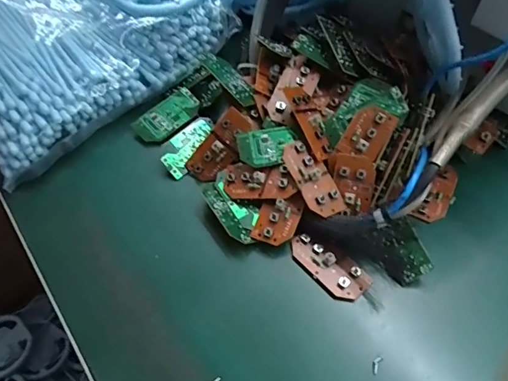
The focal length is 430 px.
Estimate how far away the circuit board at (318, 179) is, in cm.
31.4
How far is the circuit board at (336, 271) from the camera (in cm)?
30.5
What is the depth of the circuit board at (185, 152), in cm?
36.1
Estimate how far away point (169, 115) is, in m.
0.378
